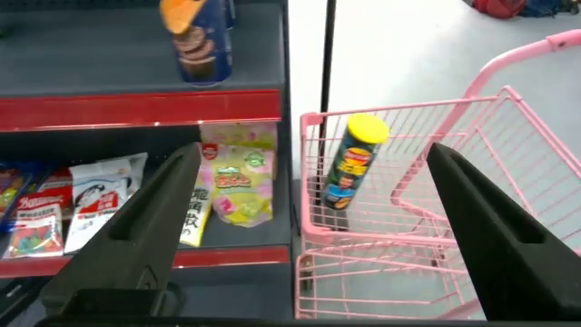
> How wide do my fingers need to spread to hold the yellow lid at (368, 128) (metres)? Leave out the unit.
0.068
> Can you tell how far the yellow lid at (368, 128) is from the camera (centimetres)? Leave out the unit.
49.4
